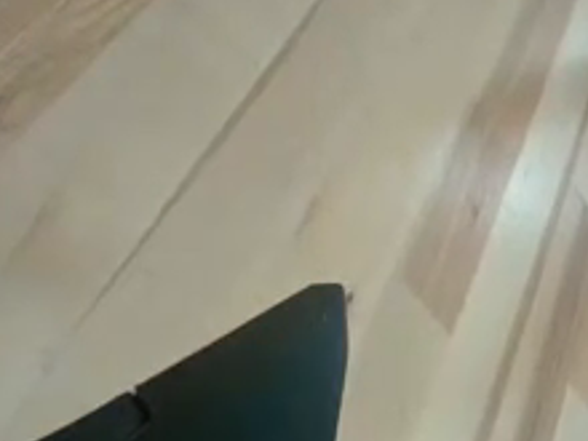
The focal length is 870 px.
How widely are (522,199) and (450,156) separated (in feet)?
0.191

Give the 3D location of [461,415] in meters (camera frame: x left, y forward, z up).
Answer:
(-0.069, 0.357, -0.081)

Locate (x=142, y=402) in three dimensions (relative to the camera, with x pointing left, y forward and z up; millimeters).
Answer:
(12, 77, -15)

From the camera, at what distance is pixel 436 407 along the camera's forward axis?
350 millimetres

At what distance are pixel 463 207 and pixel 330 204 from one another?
3.31 inches

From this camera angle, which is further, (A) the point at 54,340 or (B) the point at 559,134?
(B) the point at 559,134

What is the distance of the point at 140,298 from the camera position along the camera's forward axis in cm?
27.0

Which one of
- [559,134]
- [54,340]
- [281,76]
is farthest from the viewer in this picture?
[559,134]

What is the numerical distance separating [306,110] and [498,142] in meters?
0.126

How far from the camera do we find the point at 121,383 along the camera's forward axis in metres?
0.262

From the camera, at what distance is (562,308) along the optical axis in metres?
0.428

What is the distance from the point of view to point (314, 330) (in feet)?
0.303

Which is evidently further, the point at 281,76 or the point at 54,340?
the point at 281,76

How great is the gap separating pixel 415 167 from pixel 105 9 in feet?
0.476

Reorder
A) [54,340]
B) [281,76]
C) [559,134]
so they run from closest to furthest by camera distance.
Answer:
[54,340] < [281,76] < [559,134]

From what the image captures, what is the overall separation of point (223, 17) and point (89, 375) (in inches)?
5.00

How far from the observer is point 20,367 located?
243mm

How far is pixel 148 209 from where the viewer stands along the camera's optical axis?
27.6 centimetres

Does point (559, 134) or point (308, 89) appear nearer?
point (308, 89)

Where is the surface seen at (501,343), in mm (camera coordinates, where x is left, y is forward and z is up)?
(-93, 386, -56)

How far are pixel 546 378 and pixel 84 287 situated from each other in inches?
9.35

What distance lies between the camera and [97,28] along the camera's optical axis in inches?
10.83

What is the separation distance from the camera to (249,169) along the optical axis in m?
0.305
